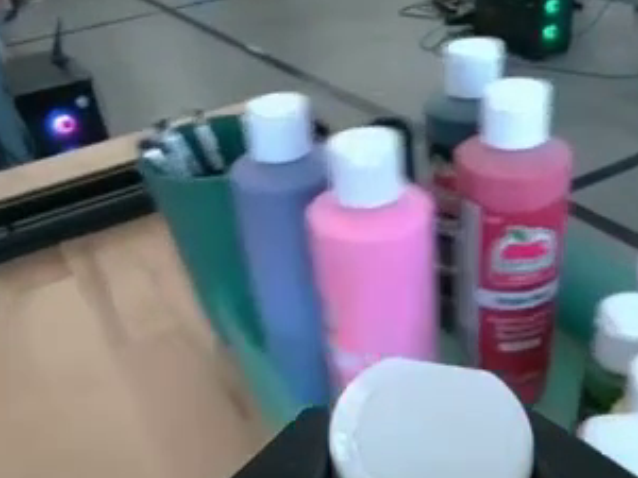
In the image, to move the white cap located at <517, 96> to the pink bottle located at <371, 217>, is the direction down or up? Down
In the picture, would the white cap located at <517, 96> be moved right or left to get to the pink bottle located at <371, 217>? Left
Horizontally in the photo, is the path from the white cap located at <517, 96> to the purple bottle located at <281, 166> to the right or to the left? Left
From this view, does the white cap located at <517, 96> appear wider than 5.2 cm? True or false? False
